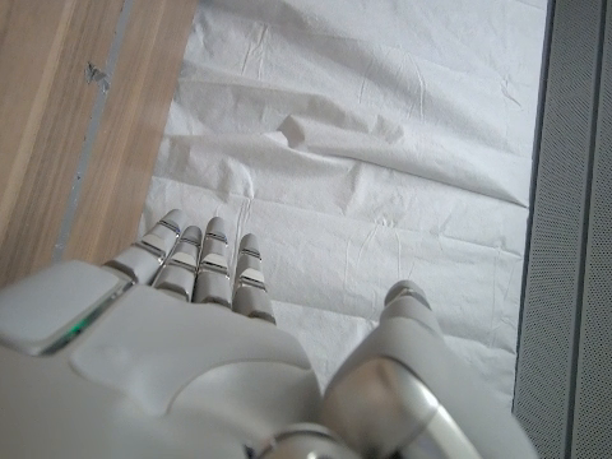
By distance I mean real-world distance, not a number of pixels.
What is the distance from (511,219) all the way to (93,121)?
83.8cm

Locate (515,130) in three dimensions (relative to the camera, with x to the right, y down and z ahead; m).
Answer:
(0.484, -0.215, 0.768)

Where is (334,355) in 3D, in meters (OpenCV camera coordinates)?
(0.051, 0.227, 0.562)

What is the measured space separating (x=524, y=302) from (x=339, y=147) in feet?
3.963

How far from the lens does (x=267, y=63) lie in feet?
1.892

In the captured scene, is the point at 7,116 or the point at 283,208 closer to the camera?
the point at 7,116

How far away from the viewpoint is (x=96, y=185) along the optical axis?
268 mm

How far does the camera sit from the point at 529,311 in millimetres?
1332

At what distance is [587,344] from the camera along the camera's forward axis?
1.156 m

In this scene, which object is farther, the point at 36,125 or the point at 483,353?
the point at 483,353

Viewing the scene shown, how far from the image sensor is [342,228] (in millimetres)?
597

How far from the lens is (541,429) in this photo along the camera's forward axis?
46.45 inches

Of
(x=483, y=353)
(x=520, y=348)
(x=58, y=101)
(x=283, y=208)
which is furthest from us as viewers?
(x=520, y=348)

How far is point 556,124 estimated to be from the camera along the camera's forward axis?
1.456 meters

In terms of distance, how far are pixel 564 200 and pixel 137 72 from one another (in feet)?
5.282

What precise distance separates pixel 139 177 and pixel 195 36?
0.314 m

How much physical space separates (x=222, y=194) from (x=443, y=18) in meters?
0.611

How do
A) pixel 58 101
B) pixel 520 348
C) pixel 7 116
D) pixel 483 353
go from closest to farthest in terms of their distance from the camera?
pixel 7 116, pixel 58 101, pixel 483 353, pixel 520 348

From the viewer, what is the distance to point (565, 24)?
1539mm

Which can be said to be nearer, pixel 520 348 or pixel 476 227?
pixel 476 227

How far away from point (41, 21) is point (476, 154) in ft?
2.560

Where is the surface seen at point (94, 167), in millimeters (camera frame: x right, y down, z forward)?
(-215, -59, 258)

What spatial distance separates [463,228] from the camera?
0.698 meters
